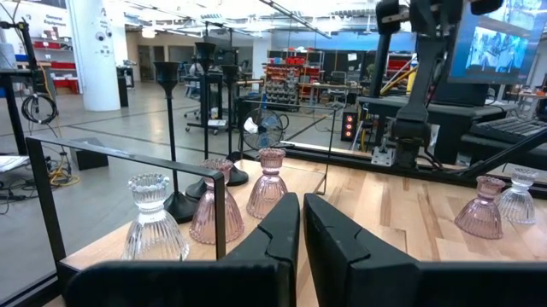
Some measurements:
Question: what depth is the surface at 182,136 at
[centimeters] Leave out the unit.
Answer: 316.5

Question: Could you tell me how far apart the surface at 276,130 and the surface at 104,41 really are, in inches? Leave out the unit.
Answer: 99.0

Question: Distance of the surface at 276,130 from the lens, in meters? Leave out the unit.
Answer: 3.222

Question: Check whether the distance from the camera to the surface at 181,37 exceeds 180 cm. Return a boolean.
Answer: true

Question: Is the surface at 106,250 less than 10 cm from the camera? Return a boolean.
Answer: false

